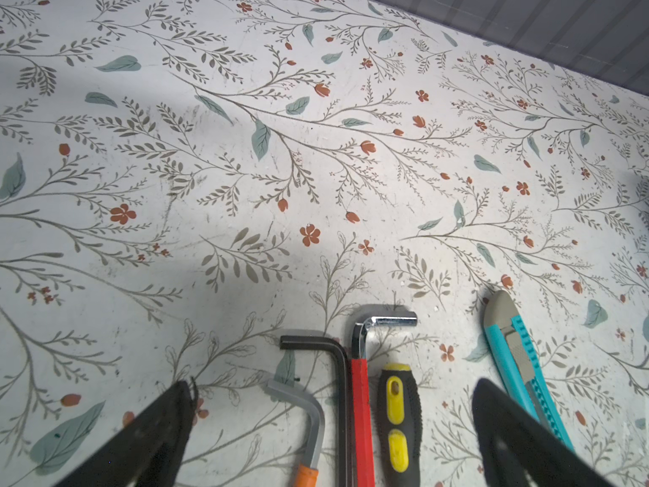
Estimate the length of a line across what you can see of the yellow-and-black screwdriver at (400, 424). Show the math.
Real span ≈ 2.6 cm
Edge pixels: (378, 426), (421, 424)
Span in the image = √((421 − 378)² + (426 − 424)²) = 43 px
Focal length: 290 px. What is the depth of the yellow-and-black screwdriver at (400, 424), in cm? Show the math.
Depth = focal length × real span ÷ span in the image = 290 × 2.6 ÷ 43 = 17.5 cm
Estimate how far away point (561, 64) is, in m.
0.469
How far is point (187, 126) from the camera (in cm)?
23.2
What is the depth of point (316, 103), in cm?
27.8
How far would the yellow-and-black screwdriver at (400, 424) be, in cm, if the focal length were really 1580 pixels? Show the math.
Depth = focal length × real span ÷ span in the image = 1580 × 2.6 ÷ 43 = 95.5 cm
